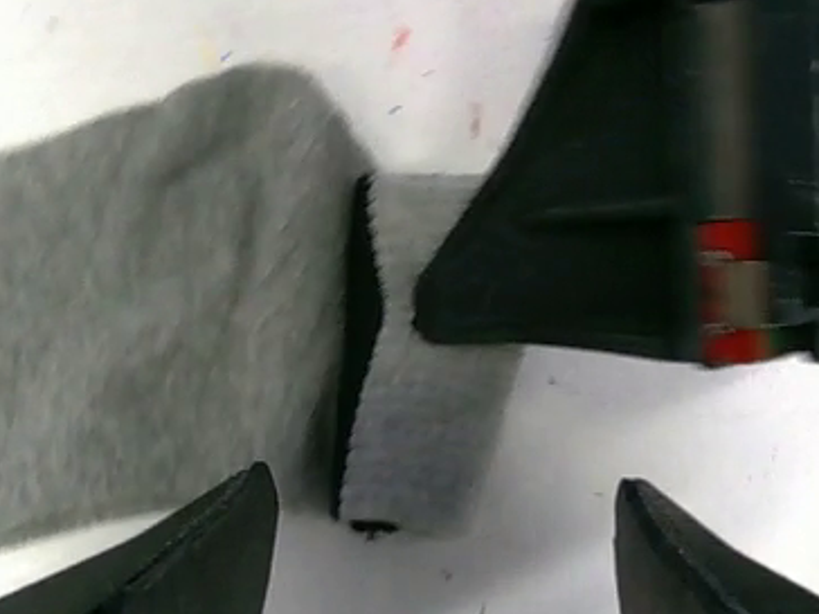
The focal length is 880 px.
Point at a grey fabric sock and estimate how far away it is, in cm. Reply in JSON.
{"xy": [34, 340], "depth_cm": 18.6}
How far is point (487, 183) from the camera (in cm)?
17.5
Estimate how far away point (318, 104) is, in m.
0.211
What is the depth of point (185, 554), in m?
0.104
